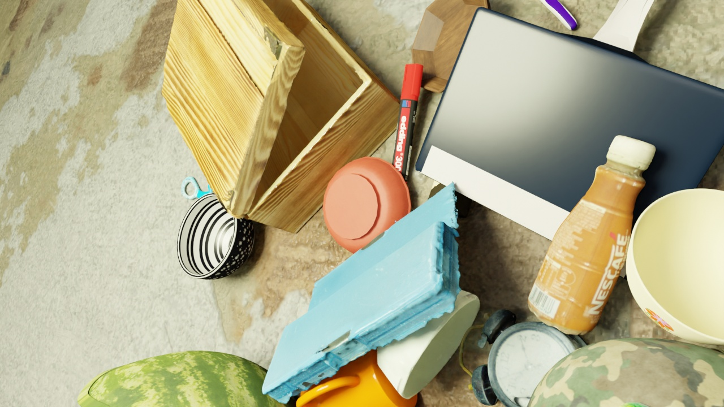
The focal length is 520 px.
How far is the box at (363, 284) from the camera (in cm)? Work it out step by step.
Edge pixels: (263, 385), (457, 246)
Actual size ~ 23.7 cm
Size in the image = sqrt((457 - 263)**2 + (385 - 246)**2) = 239 px
Distance = focal length * actual size / size in the image = 520 * 23.7 / 239 = 51.6 cm
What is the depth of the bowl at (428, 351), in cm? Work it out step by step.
Edge pixels: (382, 371), (480, 303)
Actual size ~ 11.5 cm
Size in the image = sqrt((480 - 382)**2 + (371 - 303)**2) = 119 px
Distance = focal length * actual size / size in the image = 520 * 11.5 / 119 = 50.3 cm
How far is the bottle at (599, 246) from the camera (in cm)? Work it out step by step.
Edge pixels: (639, 139), (552, 326)
Actual size ~ 17.4 cm
Size in the image = sqrt((639 - 552)**2 + (326 - 139)**2) = 206 px
Distance = focal length * actual size / size in the image = 520 * 17.4 / 206 = 43.9 cm
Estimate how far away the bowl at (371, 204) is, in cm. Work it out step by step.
Edge pixels: (327, 229), (400, 172)
Actual size ~ 11.0 cm
Size in the image = sqrt((400 - 327)**2 + (229 - 172)**2) = 93 px
Distance = focal length * actual size / size in the image = 520 * 11.0 / 93 = 61.5 cm
